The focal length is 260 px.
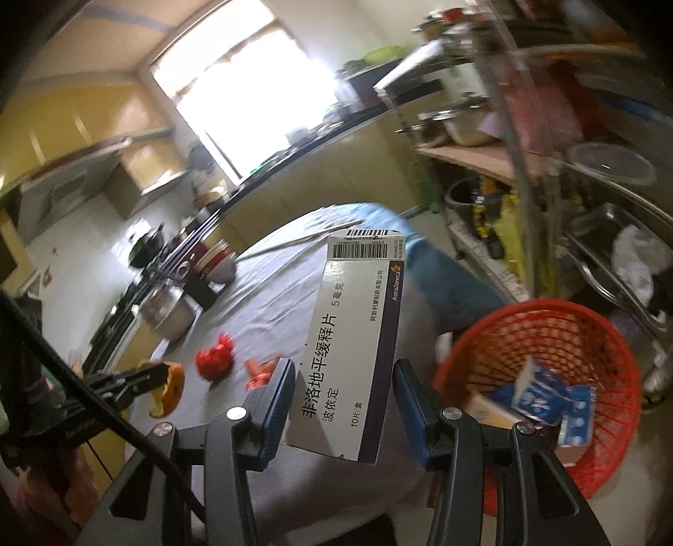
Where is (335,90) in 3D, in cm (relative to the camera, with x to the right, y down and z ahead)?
(-4.5, -167.9, 161.5)

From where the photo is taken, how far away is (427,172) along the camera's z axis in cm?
94.1

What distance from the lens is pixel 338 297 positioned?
0.436 feet

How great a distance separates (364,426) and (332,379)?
2.6 centimetres

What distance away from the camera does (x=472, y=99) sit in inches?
19.47

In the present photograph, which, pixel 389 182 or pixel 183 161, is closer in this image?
pixel 389 182

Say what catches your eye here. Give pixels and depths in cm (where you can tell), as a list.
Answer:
- red mesh basket [589,336]
- white medicine box [358,336]: 12.1 cm

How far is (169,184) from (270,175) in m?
0.976

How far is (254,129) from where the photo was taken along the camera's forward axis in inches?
70.51

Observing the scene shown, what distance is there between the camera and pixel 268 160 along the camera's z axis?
1.918 m

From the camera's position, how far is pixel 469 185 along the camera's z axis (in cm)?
87.0

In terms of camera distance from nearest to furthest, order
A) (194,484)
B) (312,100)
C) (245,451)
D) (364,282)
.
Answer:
1. (245,451)
2. (364,282)
3. (194,484)
4. (312,100)

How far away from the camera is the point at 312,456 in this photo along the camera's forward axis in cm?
20.8

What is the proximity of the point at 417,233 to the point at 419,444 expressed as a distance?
0.349 m

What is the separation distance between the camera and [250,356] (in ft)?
1.273

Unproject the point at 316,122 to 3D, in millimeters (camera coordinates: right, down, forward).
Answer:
(-187, -1355, 1684)

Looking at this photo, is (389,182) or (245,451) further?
(389,182)

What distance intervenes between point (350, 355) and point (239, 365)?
329mm
